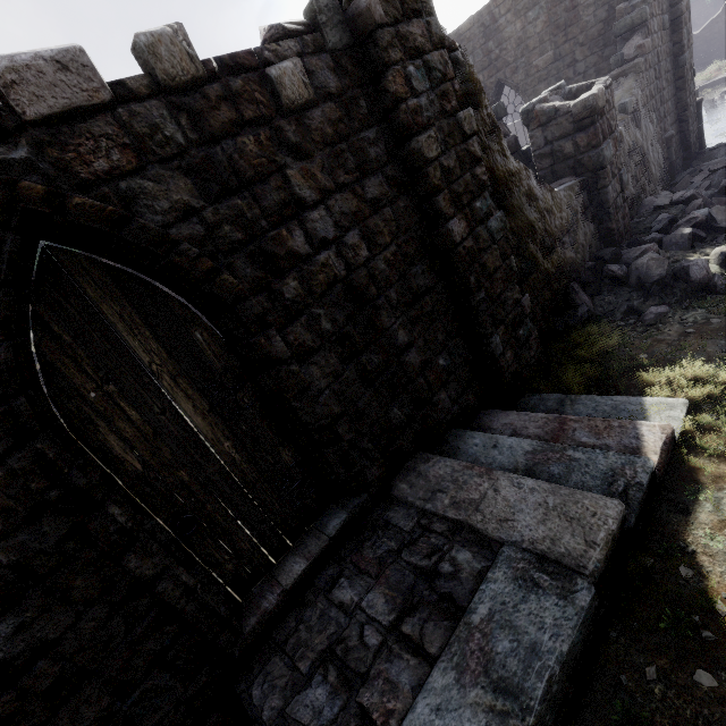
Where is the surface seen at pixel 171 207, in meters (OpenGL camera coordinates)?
(-1.56, 1.27, -2.96)

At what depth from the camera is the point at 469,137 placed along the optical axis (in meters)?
4.91

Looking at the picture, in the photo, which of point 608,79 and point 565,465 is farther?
point 608,79

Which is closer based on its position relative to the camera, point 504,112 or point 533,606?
point 533,606

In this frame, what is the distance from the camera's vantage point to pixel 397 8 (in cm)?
410

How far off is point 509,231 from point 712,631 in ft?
17.9

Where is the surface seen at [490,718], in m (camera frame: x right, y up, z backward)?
(0.85, -2.37, -2.42)

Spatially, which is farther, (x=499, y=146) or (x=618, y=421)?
(x=499, y=146)

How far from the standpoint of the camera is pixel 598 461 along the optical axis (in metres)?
3.80

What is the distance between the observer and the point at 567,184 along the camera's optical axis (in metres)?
7.71

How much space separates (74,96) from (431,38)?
4090mm

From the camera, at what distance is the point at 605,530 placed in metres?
3.03

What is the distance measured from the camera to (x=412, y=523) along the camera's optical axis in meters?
4.06

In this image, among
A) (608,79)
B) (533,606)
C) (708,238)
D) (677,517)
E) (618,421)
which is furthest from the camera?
(708,238)

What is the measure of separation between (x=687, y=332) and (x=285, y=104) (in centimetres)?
668

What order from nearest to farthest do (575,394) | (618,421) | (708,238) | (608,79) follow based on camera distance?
(618,421)
(575,394)
(608,79)
(708,238)

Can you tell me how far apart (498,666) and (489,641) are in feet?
0.54

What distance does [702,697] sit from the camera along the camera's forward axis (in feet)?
8.43

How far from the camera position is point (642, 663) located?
284cm

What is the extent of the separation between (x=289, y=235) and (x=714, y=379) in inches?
219

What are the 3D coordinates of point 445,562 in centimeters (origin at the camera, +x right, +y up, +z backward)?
(80, -193, -352)

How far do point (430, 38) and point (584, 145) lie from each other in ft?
17.1

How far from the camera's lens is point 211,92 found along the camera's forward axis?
3113 millimetres
